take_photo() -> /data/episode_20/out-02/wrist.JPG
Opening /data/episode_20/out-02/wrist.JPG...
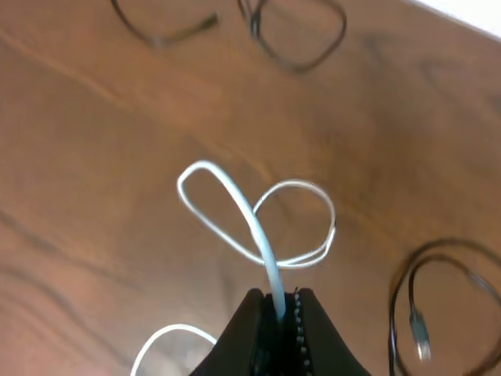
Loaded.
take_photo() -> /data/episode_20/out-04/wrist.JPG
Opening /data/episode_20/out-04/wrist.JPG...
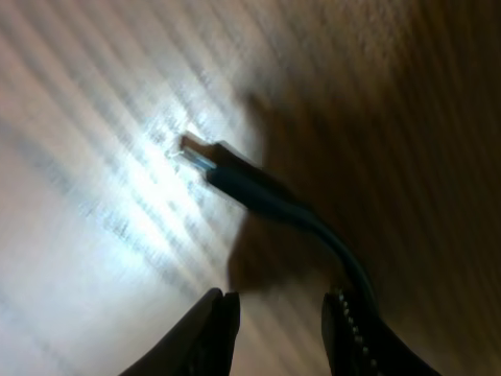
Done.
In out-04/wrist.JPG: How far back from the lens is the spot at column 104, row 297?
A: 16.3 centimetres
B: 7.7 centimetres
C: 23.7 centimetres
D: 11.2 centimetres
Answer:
D
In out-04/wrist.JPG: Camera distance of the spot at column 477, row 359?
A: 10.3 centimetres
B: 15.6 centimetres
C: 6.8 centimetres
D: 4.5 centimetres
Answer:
A
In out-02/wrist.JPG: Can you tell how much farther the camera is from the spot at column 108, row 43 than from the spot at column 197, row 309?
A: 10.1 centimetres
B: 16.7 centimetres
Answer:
A
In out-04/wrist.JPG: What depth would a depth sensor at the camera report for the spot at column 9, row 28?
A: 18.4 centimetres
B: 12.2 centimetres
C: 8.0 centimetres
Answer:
C
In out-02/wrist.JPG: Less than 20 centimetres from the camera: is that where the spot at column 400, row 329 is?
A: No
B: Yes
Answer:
A
